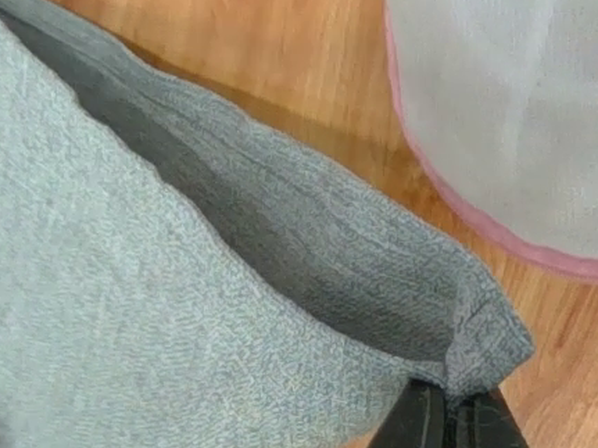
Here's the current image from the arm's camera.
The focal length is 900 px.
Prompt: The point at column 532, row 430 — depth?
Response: 0.250 m

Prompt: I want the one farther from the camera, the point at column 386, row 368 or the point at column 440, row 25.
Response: the point at column 386, row 368

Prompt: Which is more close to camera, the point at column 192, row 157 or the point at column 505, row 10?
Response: the point at column 505, row 10

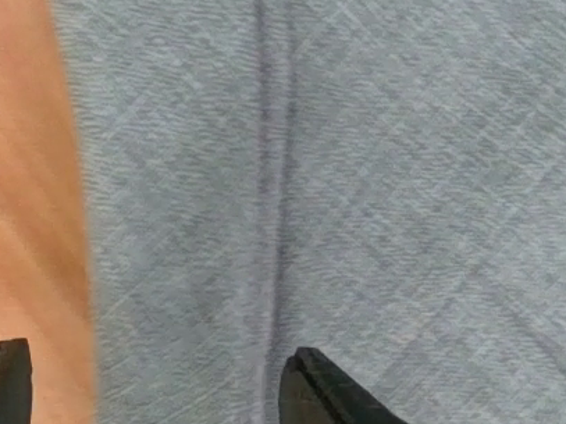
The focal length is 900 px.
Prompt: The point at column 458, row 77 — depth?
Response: 0.197 m

